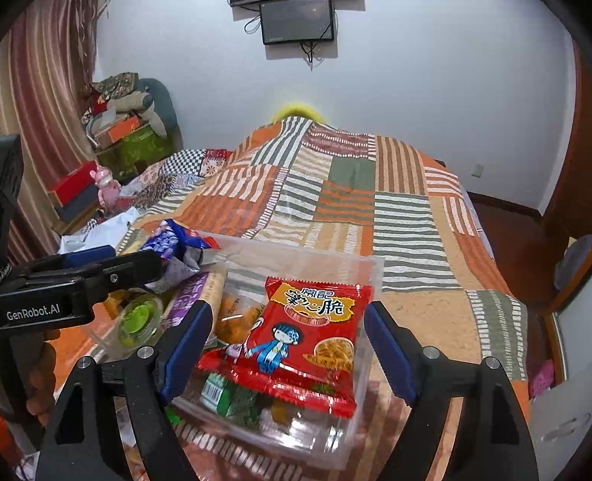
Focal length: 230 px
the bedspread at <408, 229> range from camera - 39 centimetres
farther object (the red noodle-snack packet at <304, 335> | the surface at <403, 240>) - the surface at <403, 240>
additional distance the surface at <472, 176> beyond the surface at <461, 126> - 20 centimetres
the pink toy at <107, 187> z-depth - 77 centimetres
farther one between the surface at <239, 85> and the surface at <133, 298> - the surface at <239, 85>
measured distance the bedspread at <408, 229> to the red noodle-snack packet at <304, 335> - 33 centimetres
